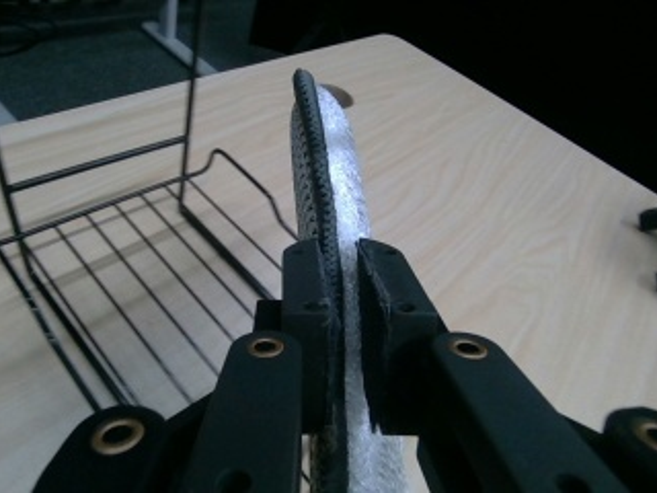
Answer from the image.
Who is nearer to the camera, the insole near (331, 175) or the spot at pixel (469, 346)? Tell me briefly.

The nearer one is the spot at pixel (469, 346).

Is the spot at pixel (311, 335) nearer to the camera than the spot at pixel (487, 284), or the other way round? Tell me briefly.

The nearer one is the spot at pixel (311, 335).

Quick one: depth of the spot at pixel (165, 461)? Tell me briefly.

The spot at pixel (165, 461) sits about 5cm away.

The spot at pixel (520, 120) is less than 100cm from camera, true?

Yep.

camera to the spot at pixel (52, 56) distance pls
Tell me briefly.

I'd say 144cm.

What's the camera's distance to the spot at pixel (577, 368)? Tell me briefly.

It's roughly 33cm from the lens.

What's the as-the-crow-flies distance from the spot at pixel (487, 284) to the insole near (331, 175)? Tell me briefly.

I'd say 27cm.

